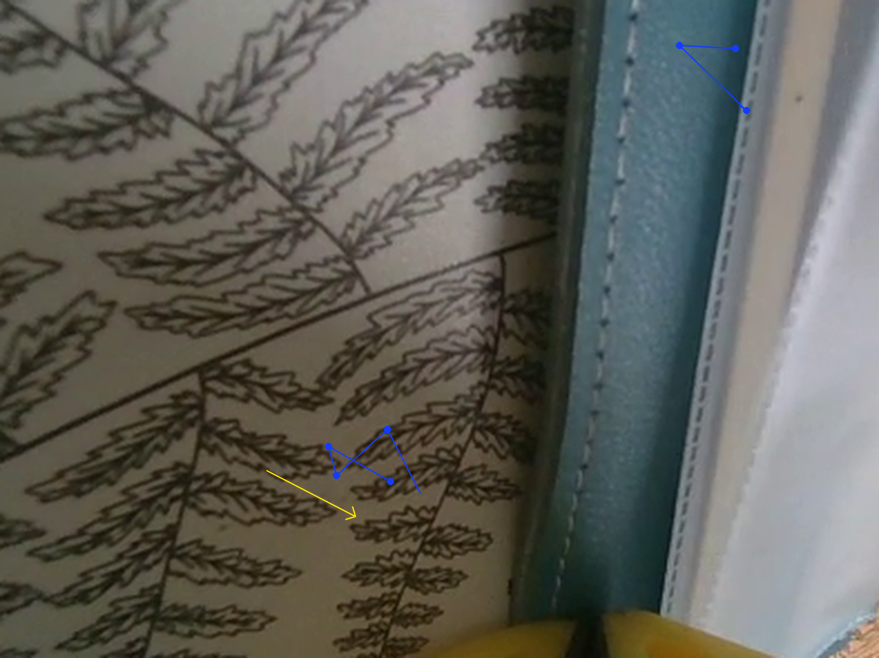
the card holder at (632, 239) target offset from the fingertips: right: 0.004m, up: 0.047m and back: 0.001m
